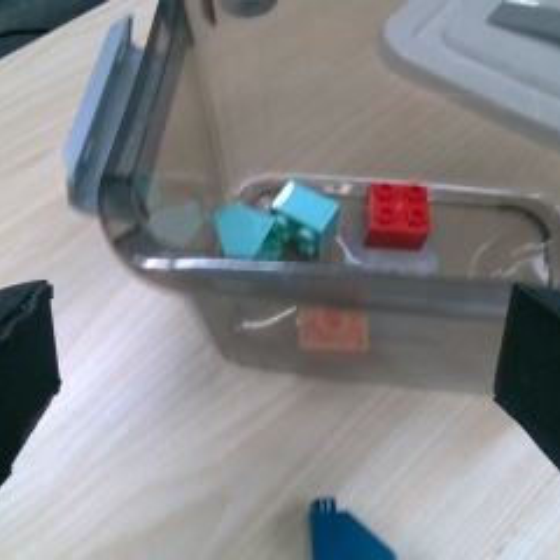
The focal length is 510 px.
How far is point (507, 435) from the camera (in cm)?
23.9
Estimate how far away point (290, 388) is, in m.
0.26
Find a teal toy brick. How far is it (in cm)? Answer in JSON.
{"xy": [309, 211], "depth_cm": 26.7}
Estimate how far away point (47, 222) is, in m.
0.32
